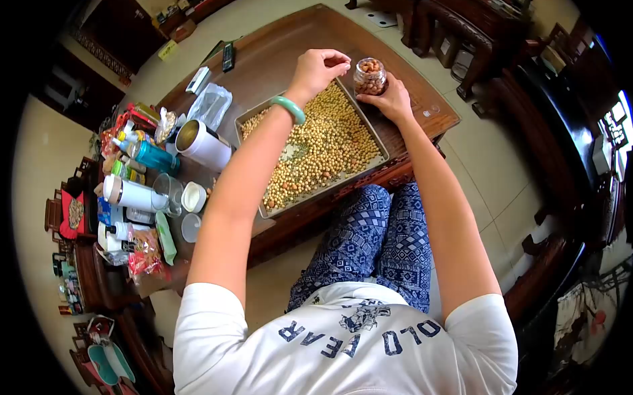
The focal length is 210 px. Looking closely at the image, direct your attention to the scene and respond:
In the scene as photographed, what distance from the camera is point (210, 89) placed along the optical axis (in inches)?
18.92

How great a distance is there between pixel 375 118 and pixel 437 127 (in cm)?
15.5

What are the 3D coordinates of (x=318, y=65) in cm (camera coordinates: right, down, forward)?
(0.1, -22.2, 29.3)

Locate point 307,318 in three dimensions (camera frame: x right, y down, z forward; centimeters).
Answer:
(-1.4, 17.8, 26.6)

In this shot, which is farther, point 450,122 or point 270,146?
point 450,122

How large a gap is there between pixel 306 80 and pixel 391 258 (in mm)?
460

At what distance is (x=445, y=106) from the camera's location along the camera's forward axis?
0.410 metres

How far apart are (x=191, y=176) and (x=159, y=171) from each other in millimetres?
204

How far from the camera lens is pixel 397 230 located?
0.491 meters

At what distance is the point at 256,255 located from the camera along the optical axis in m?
0.663

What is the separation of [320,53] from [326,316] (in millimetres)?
428

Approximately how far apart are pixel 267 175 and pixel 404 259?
38.5cm

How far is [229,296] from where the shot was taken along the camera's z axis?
20.6 cm

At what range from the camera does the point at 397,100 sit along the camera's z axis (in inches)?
14.67

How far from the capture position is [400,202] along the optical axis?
498 millimetres

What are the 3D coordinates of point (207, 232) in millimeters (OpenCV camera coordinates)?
(-146, 47, 245)

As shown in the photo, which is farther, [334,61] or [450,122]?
[450,122]

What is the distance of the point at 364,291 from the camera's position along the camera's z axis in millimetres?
410

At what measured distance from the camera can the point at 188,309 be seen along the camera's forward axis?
172mm

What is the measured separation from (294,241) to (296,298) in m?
0.201
